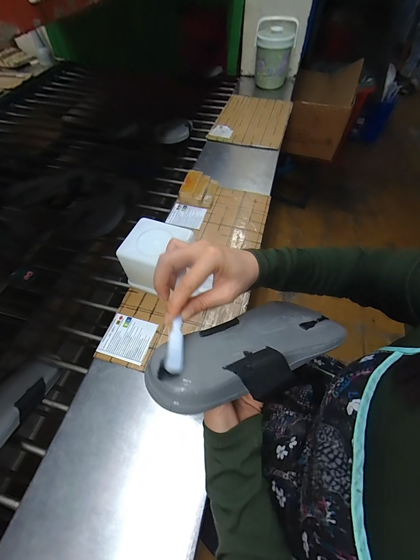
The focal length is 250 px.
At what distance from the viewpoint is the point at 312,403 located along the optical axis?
394mm

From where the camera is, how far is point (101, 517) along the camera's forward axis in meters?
0.32

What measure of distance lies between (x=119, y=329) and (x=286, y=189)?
5.573 feet

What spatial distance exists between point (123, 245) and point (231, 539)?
0.39 m

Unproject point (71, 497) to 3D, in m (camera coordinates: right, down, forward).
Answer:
(-0.183, 0.287, 0.328)

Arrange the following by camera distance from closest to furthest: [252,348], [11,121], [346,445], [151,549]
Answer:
[346,445], [252,348], [151,549], [11,121]

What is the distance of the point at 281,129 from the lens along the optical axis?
0.85 metres

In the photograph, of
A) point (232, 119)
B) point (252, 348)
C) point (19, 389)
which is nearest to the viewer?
point (252, 348)

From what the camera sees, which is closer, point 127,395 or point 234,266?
point 234,266

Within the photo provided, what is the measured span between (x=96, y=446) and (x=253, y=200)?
595mm

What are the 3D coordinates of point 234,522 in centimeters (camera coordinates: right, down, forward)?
(2.3, 22.0, 22.5)

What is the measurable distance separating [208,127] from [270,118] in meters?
0.23

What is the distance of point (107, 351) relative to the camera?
42.8 centimetres

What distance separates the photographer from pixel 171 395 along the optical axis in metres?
0.20

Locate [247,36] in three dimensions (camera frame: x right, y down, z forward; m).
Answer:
(0.163, -1.051, 1.072)

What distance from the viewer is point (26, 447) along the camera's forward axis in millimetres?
401

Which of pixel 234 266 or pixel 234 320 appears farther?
pixel 234 320

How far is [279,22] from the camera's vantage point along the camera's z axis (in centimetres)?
91.4

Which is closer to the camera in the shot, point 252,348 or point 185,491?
point 252,348

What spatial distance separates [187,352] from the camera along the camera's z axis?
0.803 feet

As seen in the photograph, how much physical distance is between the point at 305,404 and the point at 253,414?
0.503 ft

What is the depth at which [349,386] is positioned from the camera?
239 mm

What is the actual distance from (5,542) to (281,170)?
6.494 ft
